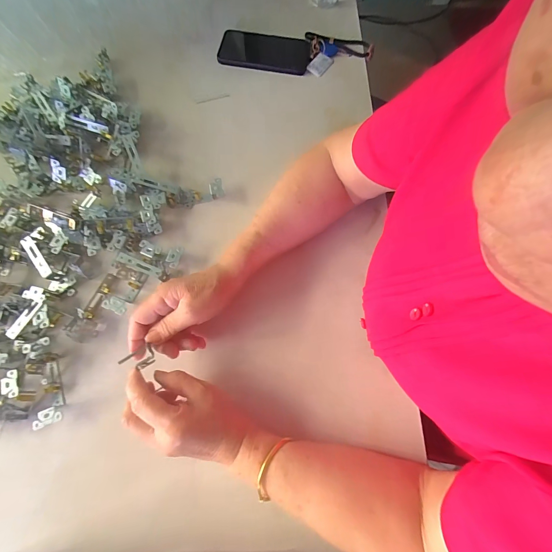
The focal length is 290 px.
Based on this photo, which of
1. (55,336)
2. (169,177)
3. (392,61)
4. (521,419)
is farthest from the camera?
(392,61)

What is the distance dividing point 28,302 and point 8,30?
425 millimetres

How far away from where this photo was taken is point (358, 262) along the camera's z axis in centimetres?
42.6

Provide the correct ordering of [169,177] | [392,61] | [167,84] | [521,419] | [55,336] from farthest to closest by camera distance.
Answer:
[392,61] → [167,84] → [169,177] → [55,336] → [521,419]

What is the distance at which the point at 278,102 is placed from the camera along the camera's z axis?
1.799 ft

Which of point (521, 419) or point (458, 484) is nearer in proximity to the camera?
point (521, 419)

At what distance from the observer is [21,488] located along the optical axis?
35.0 centimetres

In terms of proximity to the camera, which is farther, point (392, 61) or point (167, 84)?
point (392, 61)

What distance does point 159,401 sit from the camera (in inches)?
11.89

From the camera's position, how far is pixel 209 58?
22.01 inches

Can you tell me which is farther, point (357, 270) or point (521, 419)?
point (357, 270)

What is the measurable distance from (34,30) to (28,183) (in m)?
0.24

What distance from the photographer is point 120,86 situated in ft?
1.69

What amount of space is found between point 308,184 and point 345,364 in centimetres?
24.3

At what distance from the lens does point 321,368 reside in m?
0.39

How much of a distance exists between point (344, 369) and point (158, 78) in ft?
1.96

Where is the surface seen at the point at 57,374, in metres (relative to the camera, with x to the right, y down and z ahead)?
(-0.292, 0.132, 0.391)

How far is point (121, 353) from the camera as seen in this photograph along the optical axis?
0.39 m

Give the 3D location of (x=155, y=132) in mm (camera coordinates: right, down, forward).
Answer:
(-205, -243, 497)

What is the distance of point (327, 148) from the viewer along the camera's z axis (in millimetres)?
391

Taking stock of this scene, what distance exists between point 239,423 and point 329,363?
137 millimetres

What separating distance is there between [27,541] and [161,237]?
0.39m

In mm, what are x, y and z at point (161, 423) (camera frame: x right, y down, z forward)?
(-113, 145, 288)
